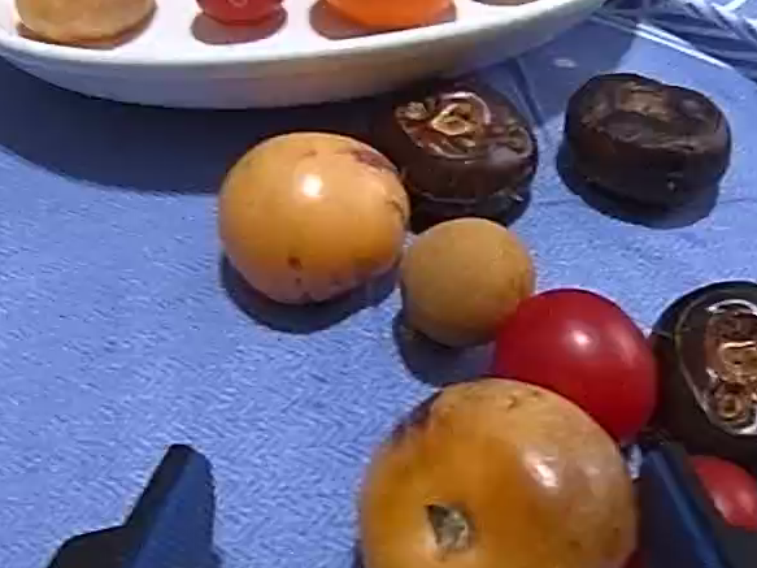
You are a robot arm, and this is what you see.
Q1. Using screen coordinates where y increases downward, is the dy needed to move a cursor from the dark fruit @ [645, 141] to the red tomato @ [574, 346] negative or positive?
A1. positive

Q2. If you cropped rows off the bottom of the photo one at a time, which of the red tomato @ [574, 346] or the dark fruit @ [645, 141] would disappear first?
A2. the red tomato

